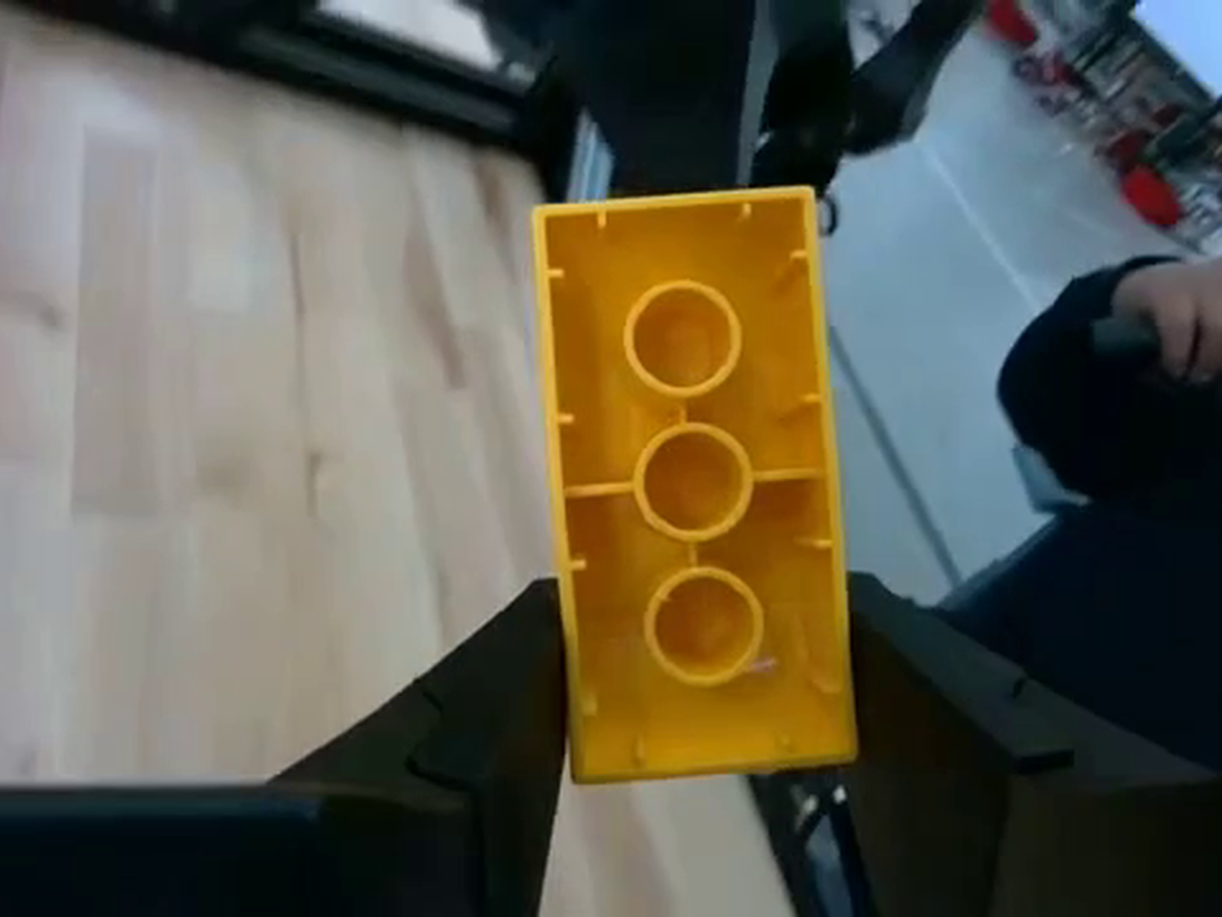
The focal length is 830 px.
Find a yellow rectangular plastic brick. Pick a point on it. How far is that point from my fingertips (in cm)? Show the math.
Where the fingertips would meet: pixel (690, 610), depth ~ 11.0 cm
Yellow rectangular plastic brick: pixel (683, 317), depth ~ 9.3 cm
Forward = object depth - fingertip depth = 9.3 - 11.0 = -1.7 cm
Right of the fingertips ~ -0.2 cm
Down from the fingertips ~ -3.6 cm
Distance = sqrt(forward**2 + right**2 + down**2) = sqrt((-1.7)**2 + (-0.2)**2 + (-3.6)**2) = 4.0 cm
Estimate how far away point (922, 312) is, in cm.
300.2
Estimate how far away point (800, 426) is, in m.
0.094
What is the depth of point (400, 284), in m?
0.460
